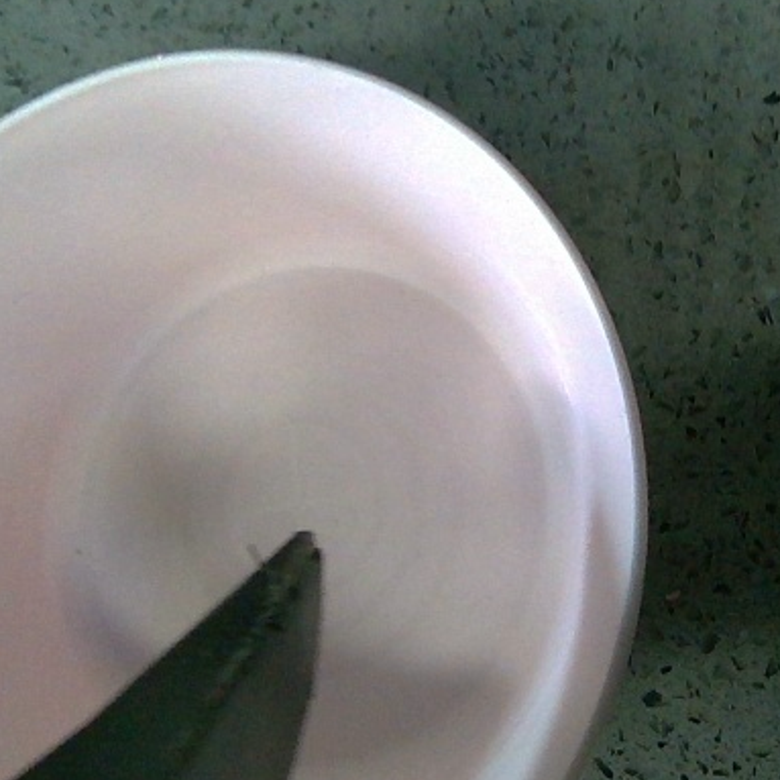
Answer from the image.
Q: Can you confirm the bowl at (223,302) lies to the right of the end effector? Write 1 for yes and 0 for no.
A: 0
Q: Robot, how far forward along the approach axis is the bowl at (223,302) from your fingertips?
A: about 2.3 inches
